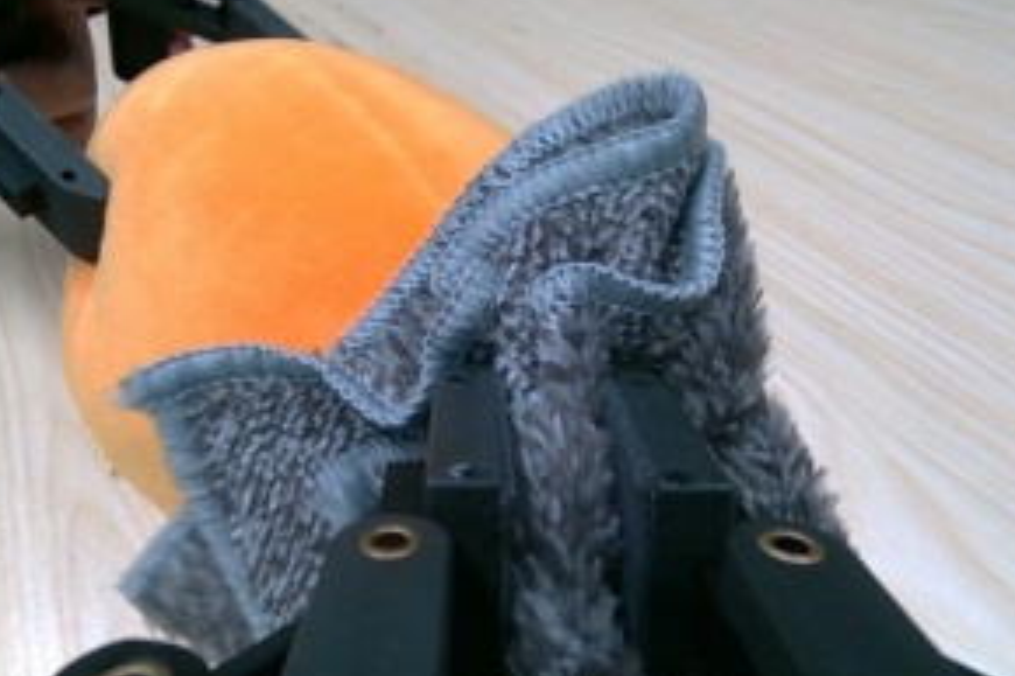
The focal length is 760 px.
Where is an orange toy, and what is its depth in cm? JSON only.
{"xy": [285, 159], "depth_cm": 14.1}
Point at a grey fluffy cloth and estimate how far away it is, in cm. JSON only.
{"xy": [579, 274], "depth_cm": 9.1}
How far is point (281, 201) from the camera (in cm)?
13.9
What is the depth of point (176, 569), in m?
0.104
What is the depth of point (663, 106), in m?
0.098
